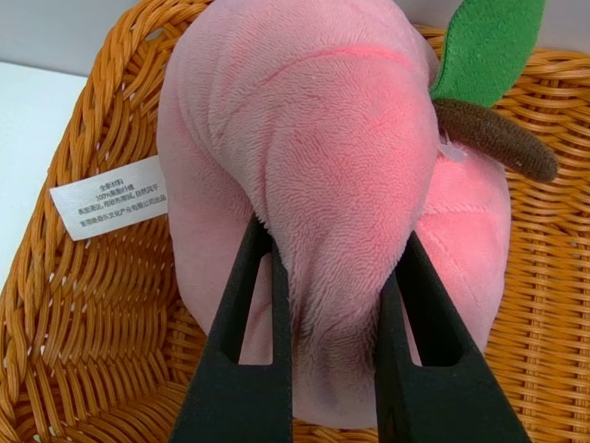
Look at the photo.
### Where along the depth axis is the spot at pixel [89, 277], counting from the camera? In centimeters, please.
approx. 18.7 centimeters

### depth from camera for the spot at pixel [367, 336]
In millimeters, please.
approx. 92 millimeters

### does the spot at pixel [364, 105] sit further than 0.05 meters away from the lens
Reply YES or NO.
YES

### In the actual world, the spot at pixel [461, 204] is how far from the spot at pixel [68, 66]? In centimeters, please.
approx. 26.6 centimeters

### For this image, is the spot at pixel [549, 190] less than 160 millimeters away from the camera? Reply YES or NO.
NO

